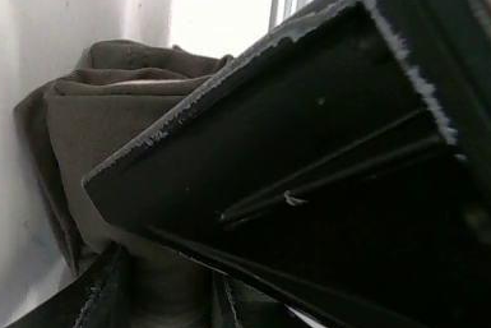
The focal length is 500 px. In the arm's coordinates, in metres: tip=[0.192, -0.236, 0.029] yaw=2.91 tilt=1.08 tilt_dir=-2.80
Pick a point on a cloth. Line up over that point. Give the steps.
Cloth: pixel (168, 292)
Spot straight below the gripper: (100, 222)
Offset right in the picture ≈ -0.019 m, ignoring height (the point only appears right of the landing spot because of the viewpoint)
Offset up in the picture ≈ 0.000 m
Picture right, in the arm's axes = (cos(yaw), sin(yaw)) = (cos(2.91), sin(2.91)) = (-0.973, 0.230)
Picture up, in the arm's axes = (-sin(yaw), cos(yaw)) = (-0.230, -0.973)
Move = offset right × picture right + offset up × picture up = -0.019 × (-0.973, 0.230) + 0.000 × (-0.230, -0.973) = (0.018, -0.004) m
New position = tip + move = (0.192, -0.236) + (0.018, -0.004) = (0.210, -0.240) m
Length of the move = √(0.018² + (-0.004)²) = 0.018 m
Lined up before moving (within 0.02 m)? 0.018 < 0.02, so yes
